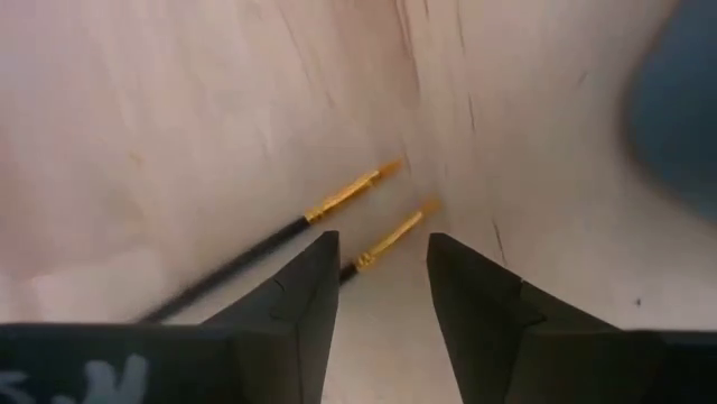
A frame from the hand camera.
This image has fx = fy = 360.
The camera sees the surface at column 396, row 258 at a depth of 11.7 cm.
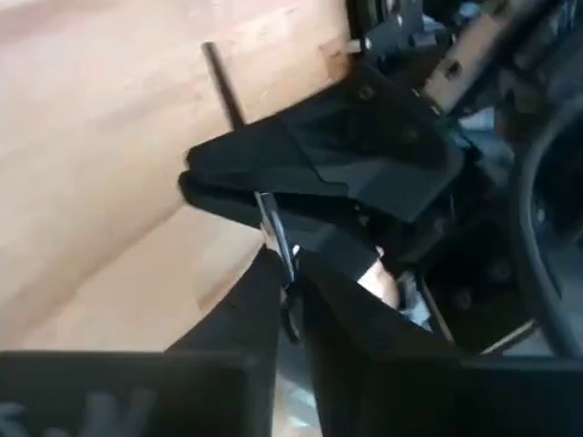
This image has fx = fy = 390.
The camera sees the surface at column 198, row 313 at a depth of 29.7 cm.
